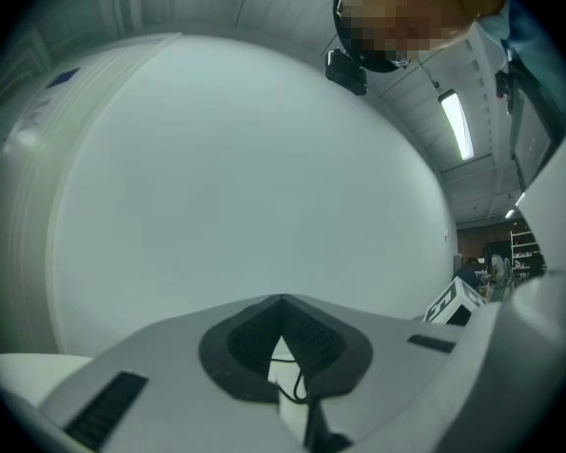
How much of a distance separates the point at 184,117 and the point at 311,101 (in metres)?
0.518

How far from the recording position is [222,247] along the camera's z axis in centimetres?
29.2

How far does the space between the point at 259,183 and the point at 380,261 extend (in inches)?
22.39

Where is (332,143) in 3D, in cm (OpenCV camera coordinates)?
(19.6, -32.8, 50.3)

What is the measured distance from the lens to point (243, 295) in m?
0.295

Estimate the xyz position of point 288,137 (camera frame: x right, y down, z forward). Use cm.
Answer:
(1.9, -28.4, 41.3)

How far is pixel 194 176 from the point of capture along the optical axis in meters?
0.284

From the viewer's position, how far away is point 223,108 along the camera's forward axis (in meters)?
0.331

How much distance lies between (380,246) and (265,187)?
1.745 ft

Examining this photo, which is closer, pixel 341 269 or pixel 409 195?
pixel 341 269

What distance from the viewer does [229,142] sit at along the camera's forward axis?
0.329 m

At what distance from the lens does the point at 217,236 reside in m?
0.291

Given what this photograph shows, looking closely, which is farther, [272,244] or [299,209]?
[299,209]

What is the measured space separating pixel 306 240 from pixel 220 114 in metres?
0.435

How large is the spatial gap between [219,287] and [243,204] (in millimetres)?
194

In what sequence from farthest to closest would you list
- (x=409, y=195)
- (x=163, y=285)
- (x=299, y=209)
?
1. (x=409, y=195)
2. (x=299, y=209)
3. (x=163, y=285)

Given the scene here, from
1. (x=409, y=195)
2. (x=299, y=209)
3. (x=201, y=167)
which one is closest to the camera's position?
(x=201, y=167)

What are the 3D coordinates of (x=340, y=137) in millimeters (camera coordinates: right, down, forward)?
(246, -381, 535)

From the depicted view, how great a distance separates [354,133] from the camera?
596 mm

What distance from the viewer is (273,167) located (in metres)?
0.373

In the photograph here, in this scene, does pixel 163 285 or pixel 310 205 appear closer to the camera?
pixel 163 285

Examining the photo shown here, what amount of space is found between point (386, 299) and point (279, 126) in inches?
32.32

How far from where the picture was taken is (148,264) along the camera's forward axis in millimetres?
221
